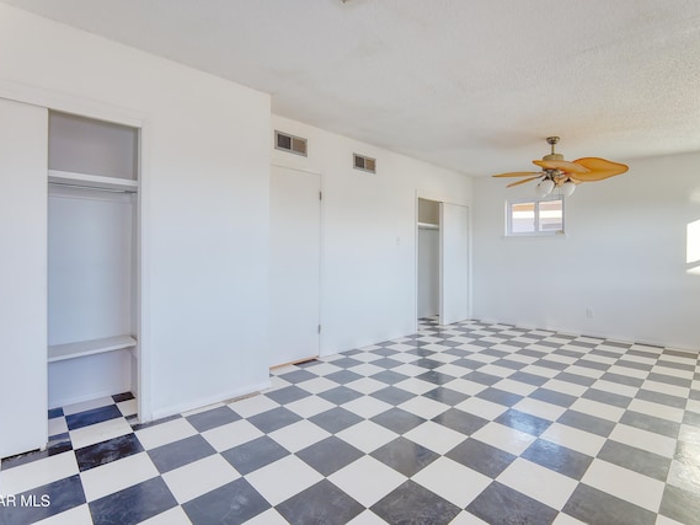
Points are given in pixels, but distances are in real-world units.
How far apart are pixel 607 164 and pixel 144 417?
416 centimetres

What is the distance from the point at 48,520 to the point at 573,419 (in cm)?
309

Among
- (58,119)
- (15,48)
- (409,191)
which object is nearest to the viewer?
(15,48)

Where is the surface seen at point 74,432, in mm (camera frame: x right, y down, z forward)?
(-1795, 1109, 2484)

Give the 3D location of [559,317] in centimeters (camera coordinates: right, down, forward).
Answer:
(319, 85, 564)

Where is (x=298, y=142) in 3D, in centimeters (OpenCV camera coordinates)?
(-54, -126, 394)

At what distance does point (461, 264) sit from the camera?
6.39 meters

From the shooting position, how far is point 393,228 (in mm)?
5058

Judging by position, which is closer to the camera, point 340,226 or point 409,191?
point 340,226

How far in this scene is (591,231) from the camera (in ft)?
17.4

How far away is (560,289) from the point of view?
18.4 ft

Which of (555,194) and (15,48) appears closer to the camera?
(15,48)

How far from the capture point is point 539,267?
584 centimetres

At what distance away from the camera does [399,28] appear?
225 cm

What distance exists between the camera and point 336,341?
4403 millimetres

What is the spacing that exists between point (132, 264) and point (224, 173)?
3.65 feet

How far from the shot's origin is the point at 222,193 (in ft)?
9.76

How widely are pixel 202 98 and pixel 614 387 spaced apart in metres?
4.21

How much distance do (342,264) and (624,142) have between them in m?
3.53

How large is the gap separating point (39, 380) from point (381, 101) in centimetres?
320

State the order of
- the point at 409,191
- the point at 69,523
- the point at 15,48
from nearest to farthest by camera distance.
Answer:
the point at 69,523
the point at 15,48
the point at 409,191

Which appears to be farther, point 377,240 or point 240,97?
point 377,240

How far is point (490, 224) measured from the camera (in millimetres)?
6389
